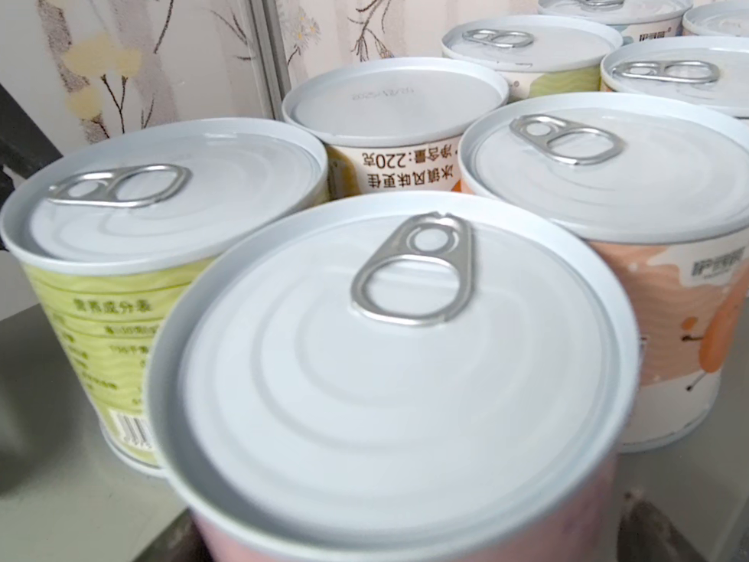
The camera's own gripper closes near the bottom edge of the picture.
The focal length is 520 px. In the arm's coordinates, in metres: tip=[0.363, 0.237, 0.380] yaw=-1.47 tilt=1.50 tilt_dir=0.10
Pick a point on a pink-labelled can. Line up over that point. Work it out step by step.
Pink-labelled can: pixel (394, 362)
Where the gripper would land: (411, 536)
Gap right in the picture ~ -0.001 m
Gap up in the picture ~ 0.004 m
Picture right, in the arm's axes = (cos(yaw), sin(yaw)) = (cos(-1.47), sin(-1.47)) = (0.101, -0.995)
Picture up, in the arm's axes = (-sin(yaw), cos(yaw)) = (0.995, 0.101)
Move = gap right * picture right + gap up * picture up = -0.001 * (0.101, -0.995) + 0.004 * (0.995, 0.101) = (0.004, 0.001) m
Target = tip + move = (0.363, 0.237) + (0.004, 0.001) = (0.367, 0.238) m
Distance to move = sqrt(0.004**2 + 0.001**2) = 0.004 m
Lined up before moving (within 0.02 m)? 0.004 < 0.02, so yes
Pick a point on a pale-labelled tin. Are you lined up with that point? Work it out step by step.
Pale-labelled tin: pixel (118, 222)
Where the gripper would land: (411, 536)
Gap right in the picture ~ -0.065 m
Gap up in the picture ~ 0.050 m
Picture right, in the arm's axes = (cos(yaw), sin(yaw)) = (cos(-1.47), sin(-1.47)) = (0.101, -0.995)
Picture up, in the arm's axes = (-sin(yaw), cos(yaw)) = (0.995, 0.101)
Move = gap right * picture right + gap up * picture up = -0.065 * (0.101, -0.995) + 0.050 * (0.995, 0.101) = (0.043, 0.070) m
Target = tip + move = (0.363, 0.237) + (0.043, 0.070) = (0.406, 0.307) m
Distance to move = sqrt(0.043**2 + 0.070**2) = 0.082 m
Lined up (within 0.02 m)? 0.082 >= 0.02, so no
